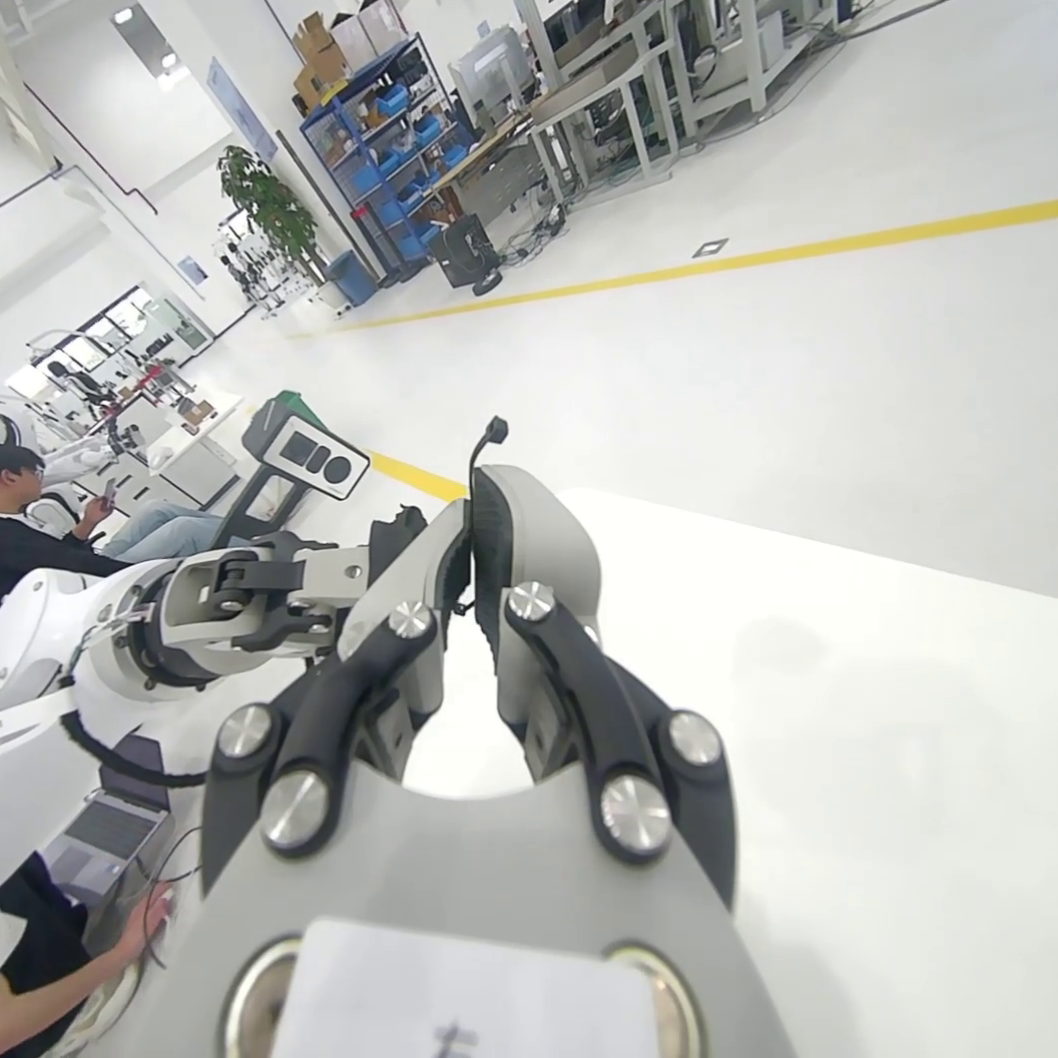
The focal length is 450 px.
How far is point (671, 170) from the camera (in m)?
3.08
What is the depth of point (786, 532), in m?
1.11
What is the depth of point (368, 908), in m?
0.05
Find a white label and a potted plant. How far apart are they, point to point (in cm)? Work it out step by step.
White label: pixel (371, 990), depth ≈ 4.4 cm
Potted plant: pixel (250, 185), depth ≈ 436.9 cm
Difference in the image plane ≈ 373.8 cm
Depth difference = 436.9 − 4.4 = 432.5 cm
Distance = √(difference in the image plane² + depth difference²) = √(373.8² + 432.5²) = 571.6 cm
